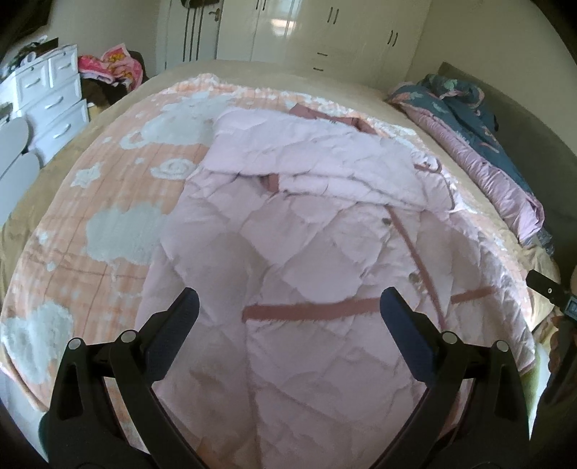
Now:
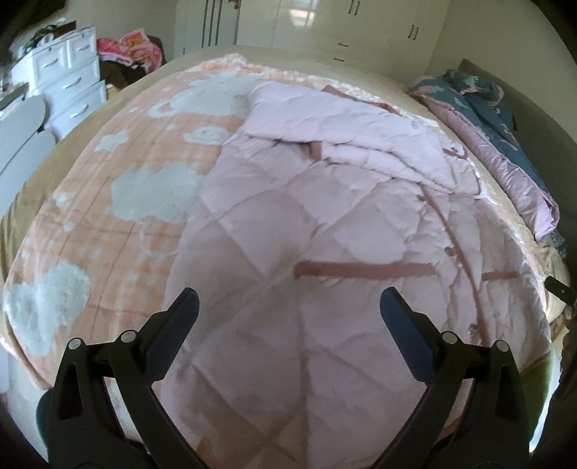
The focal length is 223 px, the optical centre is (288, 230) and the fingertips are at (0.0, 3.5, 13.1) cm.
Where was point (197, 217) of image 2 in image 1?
[157, 262]
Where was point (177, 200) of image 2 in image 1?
[143, 241]
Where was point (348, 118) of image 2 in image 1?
[309, 145]
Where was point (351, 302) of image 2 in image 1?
[295, 344]
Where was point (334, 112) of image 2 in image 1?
[295, 139]
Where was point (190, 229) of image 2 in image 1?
[152, 274]
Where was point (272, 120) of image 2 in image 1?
[231, 153]
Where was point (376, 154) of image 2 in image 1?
[337, 182]
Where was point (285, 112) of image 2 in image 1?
[245, 143]
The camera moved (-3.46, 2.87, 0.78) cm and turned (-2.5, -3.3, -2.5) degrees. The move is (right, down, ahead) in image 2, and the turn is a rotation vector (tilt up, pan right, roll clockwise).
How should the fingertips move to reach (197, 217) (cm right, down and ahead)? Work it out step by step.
In image 1: (157, 262)
Lens distortion: too large to triangulate
Depth by eye ≈ 18.0 cm
Right of the camera ≈ -7.9 cm
Down from the camera ≈ -1.1 cm
Offset = (right, down, depth) − fingertips = (-7.9, -1.1, 18.0) − (0.0, 3.5, 13.1) = (-7.9, -4.6, 4.9) cm
Would the fingertips close on that exact spot? no
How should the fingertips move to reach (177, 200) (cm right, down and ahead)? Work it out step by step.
In image 1: (143, 241)
Lens distortion: too large to triangulate
Depth by eye ≈ 21.9 cm
Right of the camera ≈ -12.1 cm
Down from the camera ≈ -3.2 cm
Offset = (right, down, depth) − fingertips = (-12.1, -3.2, 21.9) − (0.0, 3.5, 13.1) = (-12.1, -6.7, 8.8) cm
Would the fingertips close on that exact spot? no
